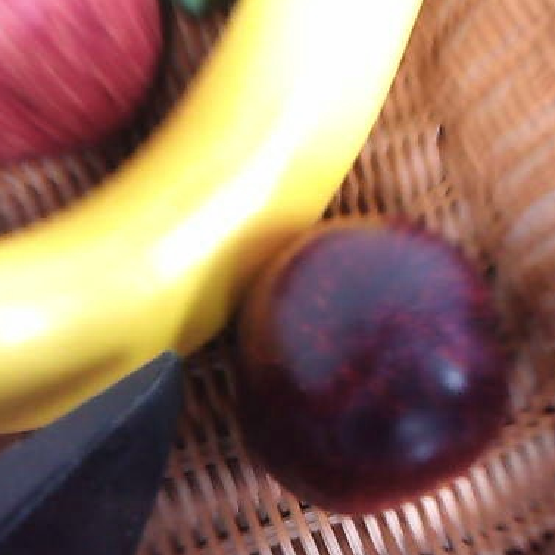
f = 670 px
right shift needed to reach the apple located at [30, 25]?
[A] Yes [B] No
B
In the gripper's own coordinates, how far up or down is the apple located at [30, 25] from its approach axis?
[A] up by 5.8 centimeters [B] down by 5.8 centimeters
A
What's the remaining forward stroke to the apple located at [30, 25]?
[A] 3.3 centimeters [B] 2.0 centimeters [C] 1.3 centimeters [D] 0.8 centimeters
A
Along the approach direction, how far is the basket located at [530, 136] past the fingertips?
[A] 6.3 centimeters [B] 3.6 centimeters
A
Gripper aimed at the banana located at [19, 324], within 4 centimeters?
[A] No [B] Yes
A
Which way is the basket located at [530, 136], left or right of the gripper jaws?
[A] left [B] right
B
